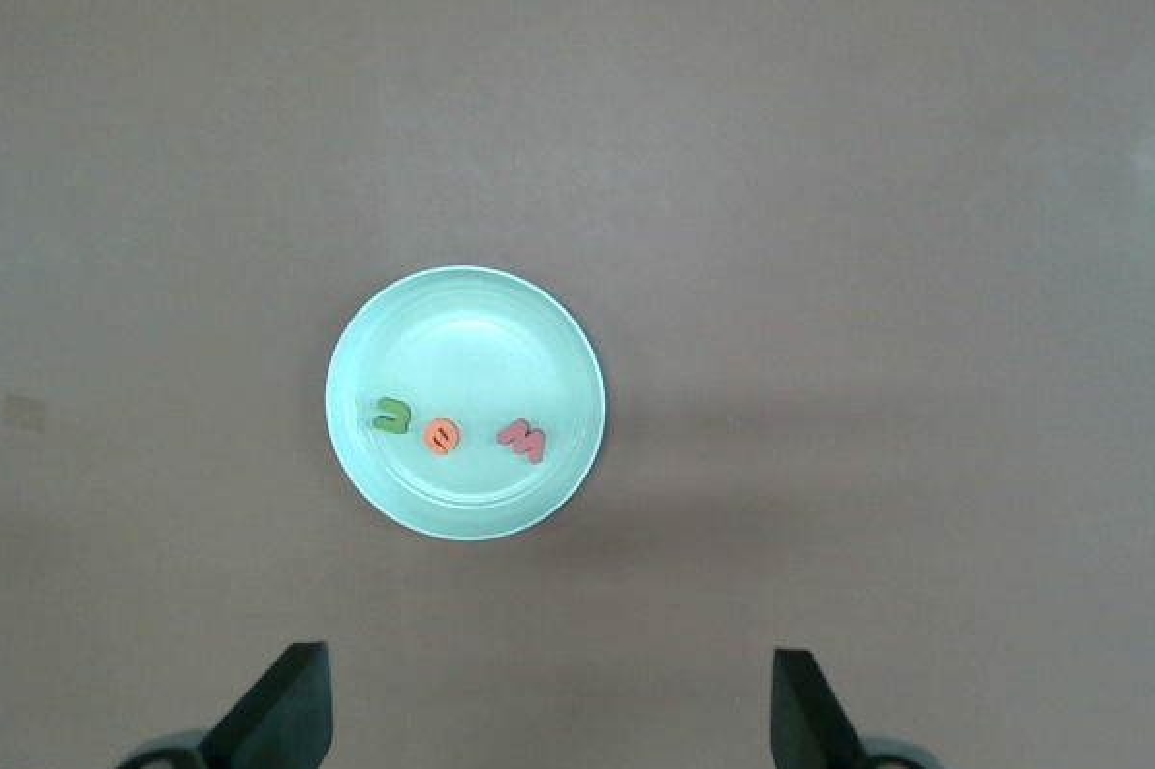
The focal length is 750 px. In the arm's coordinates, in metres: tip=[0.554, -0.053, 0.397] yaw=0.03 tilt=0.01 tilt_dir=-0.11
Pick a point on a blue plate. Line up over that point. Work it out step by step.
Blue plate: at (468, 405)
Spot straight below the gripper: (584, 411)
Offset right in the image ≈ -0.086 m
Offset up in the image ≈ 0.004 m
Image right, in the arm's axes = (cos(yaw), sin(yaw)) = (cos(0.03), sin(0.03)) = (1.000, 0.030)
Image up, in the arm's axes = (-sin(yaw), cos(yaw)) = (-0.030, 1.000)
Move = offset right * image right + offset up * image up = -0.086 * (1.000, 0.030) + 0.004 * (-0.030, 1.000) = (-0.086, 0.001) m
Target = tip + move = (0.554, -0.053) + (-0.086, 0.001) = (0.468, -0.052) m
Distance to move = sqrt((-0.086)^2 + 0.001^2) = 0.086 m
Lined up to begin with (within 0.02 m)? 0.086 >= 0.02, so no
